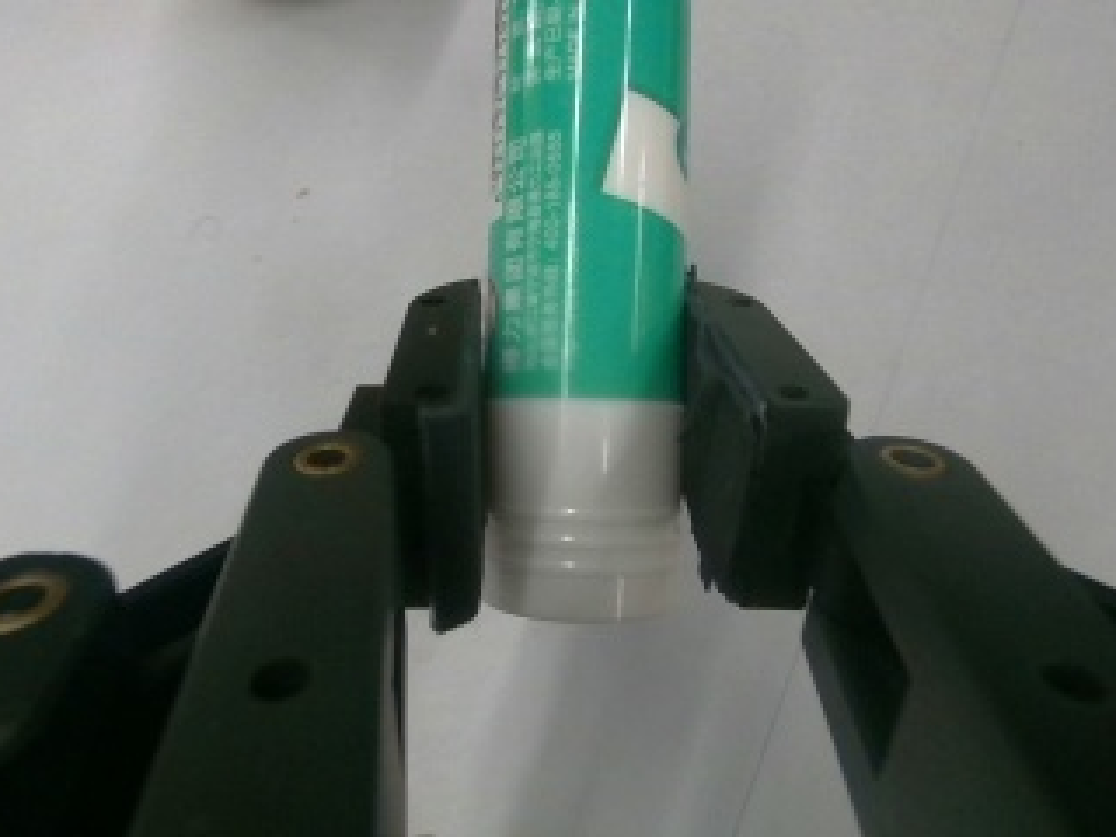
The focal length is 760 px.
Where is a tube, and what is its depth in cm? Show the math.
Pixel: (591, 57)
Edges: (496, 308), (681, 311)
Size in pixels = sqrt((681 - 496)^2 + (311 - 308)^2) = 185 px
True size: about 2.1 cm
Depth = focal length * true size / size in pixels = 760 * 2.1 / 185 = 8.6 cm
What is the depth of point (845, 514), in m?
0.068
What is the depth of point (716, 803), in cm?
14.5
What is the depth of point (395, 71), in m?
0.191
